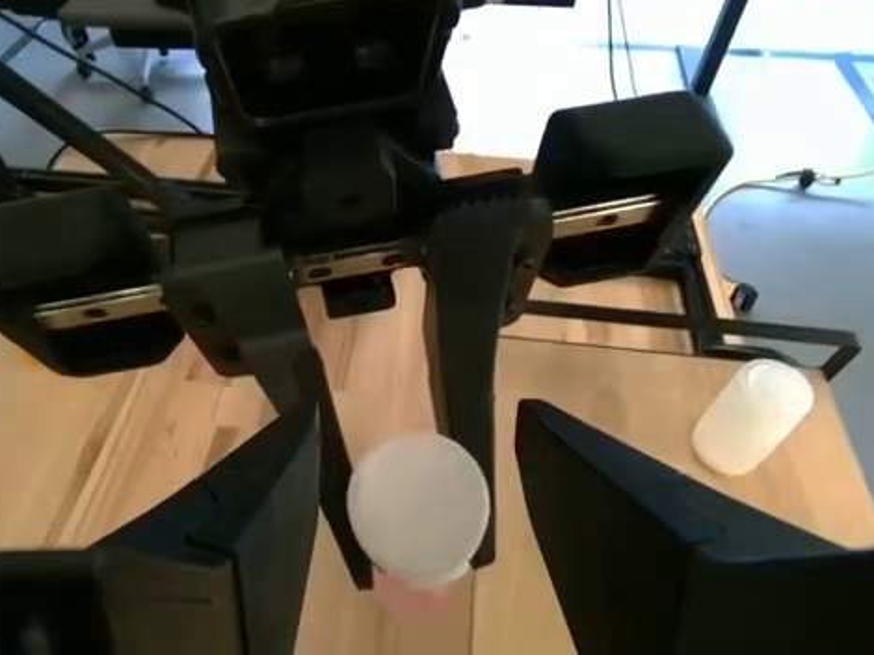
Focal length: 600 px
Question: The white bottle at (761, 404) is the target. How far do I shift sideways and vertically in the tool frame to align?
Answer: Right by 6.6 inches, down by 3.0 inches.

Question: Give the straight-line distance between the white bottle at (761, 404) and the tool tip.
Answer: About 9.3 inches.

